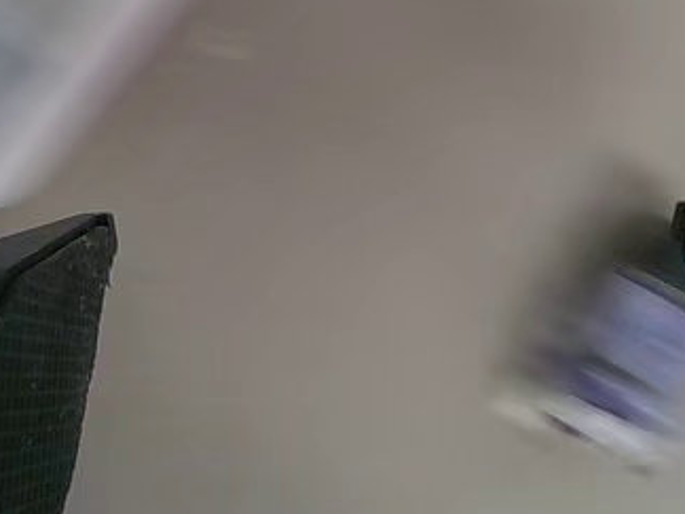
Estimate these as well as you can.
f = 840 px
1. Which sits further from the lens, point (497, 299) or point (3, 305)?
point (497, 299)
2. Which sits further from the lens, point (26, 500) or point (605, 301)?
point (605, 301)
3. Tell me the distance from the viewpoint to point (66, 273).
approximately 87 mm
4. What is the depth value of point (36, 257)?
approximately 81 mm
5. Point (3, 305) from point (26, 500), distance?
approximately 18 mm
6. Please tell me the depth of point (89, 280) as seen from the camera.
approximately 96 mm
